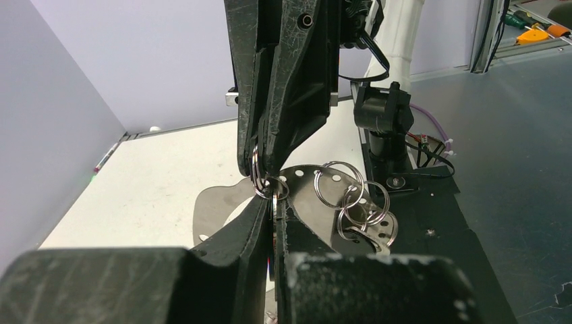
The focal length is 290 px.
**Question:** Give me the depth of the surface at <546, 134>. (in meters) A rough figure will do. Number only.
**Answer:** 0.50

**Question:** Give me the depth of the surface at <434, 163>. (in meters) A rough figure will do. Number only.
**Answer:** 0.52

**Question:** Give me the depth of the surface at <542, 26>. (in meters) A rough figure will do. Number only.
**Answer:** 0.79

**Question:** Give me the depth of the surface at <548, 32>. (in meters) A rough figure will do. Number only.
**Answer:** 0.75

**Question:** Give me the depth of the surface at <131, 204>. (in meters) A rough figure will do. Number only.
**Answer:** 0.66

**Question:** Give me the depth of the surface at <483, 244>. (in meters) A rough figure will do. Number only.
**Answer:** 0.39

